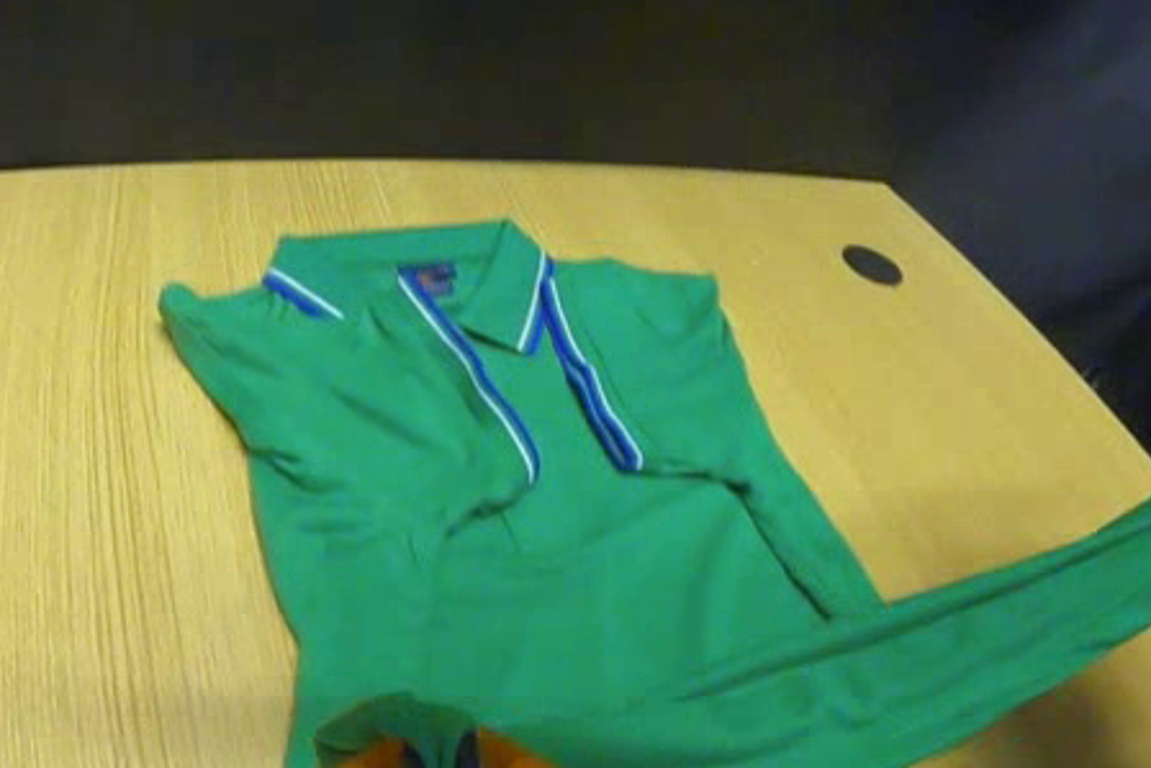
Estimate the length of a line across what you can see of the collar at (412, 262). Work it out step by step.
Real span ≈ 12.3 cm
Edges: (304, 236), (539, 293)
Span in the image = √((539 - 304)² + (293 - 236)²) = 242 px
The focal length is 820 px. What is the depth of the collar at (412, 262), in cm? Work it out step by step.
Distance from the camera = focal length · real span / span in the image = 820 · 12.3 / 242 = 41.7 cm
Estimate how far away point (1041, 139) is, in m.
0.437
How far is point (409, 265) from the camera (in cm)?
39.8
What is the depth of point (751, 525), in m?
0.324
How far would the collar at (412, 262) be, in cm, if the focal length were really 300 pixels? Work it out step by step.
Distance from the camera = focal length · real span / span in the image = 300 · 12.3 / 242 = 15.2 cm
